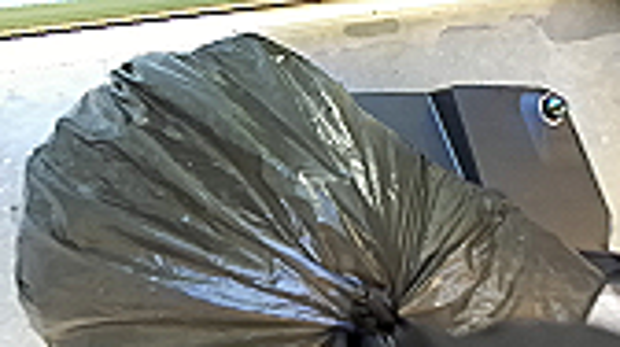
Need the camera-distance difference: the spot at (x=559, y=57) minus the spot at (x=415, y=282). Use m. Digits only.
0.943
Which is nearer in depth, the spot at (x=533, y=20) or the spot at (x=345, y=190)?
spot at (x=345, y=190)
Measure the spot at (x=470, y=252) to the spot at (x=559, y=57), straight line. Use m. Digits only.
1.253
What is the distance between the camera and the spot at (x=470, y=252), in m? Digits only.
0.142
What's the camera depth reading for the spot at (x=555, y=193), in m? Digits only.
0.523
camera to the spot at (x=9, y=112) distance pls
Use m. Digits only.
0.653
What's the as-the-crow-flies distance from the spot at (x=415, y=282) to the spot at (x=345, y=190), in m? Digits only.
0.045
